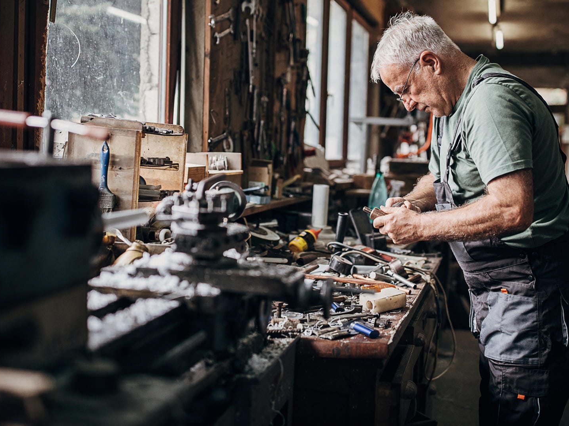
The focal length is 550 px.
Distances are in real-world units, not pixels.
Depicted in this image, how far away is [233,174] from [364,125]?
2.70 metres

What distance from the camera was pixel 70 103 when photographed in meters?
2.14

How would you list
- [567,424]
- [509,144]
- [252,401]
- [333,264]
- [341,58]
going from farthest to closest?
1. [341,58]
2. [567,424]
3. [333,264]
4. [509,144]
5. [252,401]

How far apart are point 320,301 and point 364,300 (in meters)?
0.67

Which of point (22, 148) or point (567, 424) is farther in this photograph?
point (567, 424)

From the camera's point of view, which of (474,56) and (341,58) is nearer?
(341,58)

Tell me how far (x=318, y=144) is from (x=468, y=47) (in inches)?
255

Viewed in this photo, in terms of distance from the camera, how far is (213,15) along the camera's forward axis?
275 centimetres

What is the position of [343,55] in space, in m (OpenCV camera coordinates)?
(0.63, -1.66, 5.81)

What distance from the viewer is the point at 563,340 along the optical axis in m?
1.63

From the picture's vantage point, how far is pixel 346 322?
1.61m

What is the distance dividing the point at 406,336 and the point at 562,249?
59 centimetres

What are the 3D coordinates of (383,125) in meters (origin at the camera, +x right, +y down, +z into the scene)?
(1.25, -1.10, 6.96)

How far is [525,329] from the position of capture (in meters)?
1.63

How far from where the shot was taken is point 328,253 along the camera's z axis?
2.68m

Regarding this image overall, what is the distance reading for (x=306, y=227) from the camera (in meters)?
3.28

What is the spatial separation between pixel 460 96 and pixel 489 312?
71 centimetres

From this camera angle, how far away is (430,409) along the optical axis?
2745 millimetres

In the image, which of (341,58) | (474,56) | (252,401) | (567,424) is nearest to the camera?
(252,401)

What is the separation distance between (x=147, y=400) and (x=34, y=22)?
1568mm

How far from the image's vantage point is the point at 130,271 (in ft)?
3.76

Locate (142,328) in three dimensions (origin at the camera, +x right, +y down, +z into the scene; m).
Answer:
(-0.22, 0.18, 0.88)

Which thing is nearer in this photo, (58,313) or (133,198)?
(58,313)
